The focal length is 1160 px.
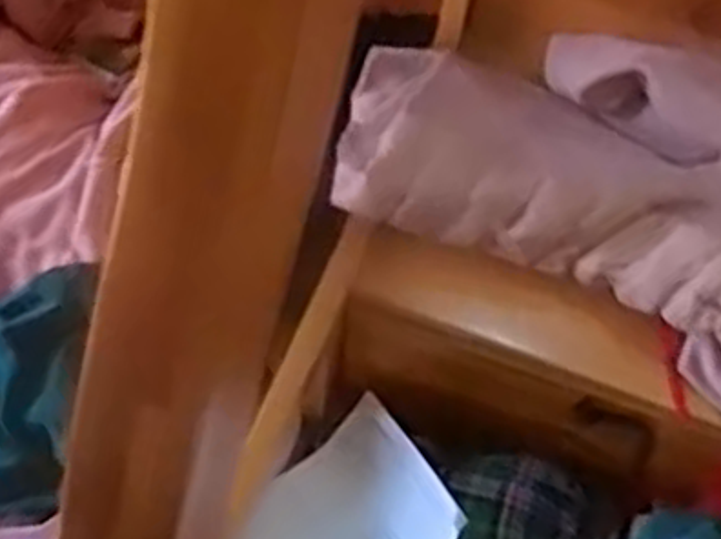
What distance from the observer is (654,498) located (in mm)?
1138

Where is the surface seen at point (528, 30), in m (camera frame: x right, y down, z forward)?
(0.165, -0.234, 1.152)

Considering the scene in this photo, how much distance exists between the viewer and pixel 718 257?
99.7 cm

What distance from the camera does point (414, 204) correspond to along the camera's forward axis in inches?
40.17

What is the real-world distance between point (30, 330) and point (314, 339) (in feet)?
0.977

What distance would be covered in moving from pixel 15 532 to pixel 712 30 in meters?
0.815

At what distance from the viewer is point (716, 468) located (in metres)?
1.084

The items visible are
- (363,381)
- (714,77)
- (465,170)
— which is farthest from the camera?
(363,381)

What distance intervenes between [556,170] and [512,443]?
315 mm

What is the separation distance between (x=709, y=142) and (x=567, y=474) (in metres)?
0.348

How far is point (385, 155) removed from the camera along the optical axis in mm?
1018

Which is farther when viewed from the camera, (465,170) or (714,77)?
(714,77)

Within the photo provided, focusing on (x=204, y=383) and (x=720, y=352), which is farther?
(x=720, y=352)

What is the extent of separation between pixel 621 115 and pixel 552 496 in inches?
14.89

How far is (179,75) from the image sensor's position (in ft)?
1.772

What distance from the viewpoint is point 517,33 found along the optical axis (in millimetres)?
1159

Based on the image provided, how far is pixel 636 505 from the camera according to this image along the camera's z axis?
3.715 ft

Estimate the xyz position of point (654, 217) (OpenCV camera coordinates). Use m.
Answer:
(0.257, -0.045, 1.023)

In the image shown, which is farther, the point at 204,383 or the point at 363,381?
the point at 363,381

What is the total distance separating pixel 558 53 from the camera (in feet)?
3.777

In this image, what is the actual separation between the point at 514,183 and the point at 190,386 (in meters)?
0.480

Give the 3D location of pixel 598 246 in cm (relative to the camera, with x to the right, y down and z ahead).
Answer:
(21.0, -2.0, 103.5)

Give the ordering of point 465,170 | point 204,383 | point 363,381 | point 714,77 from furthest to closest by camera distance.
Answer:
point 363,381 → point 714,77 → point 465,170 → point 204,383
